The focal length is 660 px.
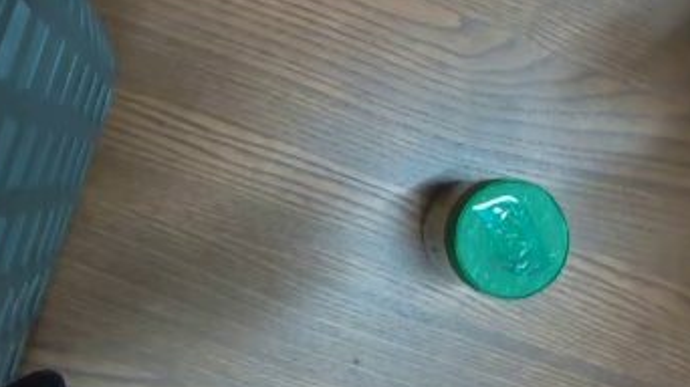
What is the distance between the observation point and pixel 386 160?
1.408ft

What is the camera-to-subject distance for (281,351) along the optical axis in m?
0.423

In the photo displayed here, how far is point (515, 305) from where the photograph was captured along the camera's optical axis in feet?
1.426

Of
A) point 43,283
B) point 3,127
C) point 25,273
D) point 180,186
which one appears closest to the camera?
point 3,127

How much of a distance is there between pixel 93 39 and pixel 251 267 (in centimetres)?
17.3

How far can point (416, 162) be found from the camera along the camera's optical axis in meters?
0.431

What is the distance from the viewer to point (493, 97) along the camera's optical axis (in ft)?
1.428

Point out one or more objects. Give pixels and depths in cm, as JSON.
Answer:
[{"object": "table", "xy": [352, 55], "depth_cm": 42.9}, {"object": "green-lidded jar", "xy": [509, 236], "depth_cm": 34.7}]

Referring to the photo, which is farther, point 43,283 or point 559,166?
point 559,166

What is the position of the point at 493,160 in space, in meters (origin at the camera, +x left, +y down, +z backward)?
(-0.100, -0.022, -0.435)

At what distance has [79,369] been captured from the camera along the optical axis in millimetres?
413

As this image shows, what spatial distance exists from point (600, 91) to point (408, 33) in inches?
5.50

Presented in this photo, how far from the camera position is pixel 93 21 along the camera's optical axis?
308 millimetres

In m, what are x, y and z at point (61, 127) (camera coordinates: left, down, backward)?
(0.123, -0.029, -0.296)

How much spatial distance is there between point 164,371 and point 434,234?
0.188 meters

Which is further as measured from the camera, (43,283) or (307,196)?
(307,196)

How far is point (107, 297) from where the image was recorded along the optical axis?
1.362 feet

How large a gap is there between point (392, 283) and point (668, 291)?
0.643 feet
